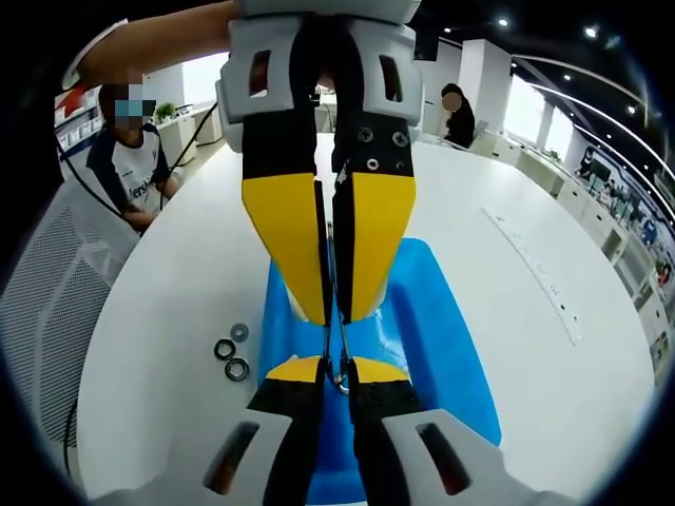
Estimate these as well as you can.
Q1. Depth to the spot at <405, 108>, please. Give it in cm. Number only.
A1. 6.4

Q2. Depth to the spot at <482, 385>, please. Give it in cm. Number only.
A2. 9.0

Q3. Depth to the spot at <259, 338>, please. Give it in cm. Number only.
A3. 15.9

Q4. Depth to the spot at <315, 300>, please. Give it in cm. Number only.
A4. 6.8

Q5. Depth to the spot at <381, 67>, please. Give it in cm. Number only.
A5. 6.1

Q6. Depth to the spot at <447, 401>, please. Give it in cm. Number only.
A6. 11.4

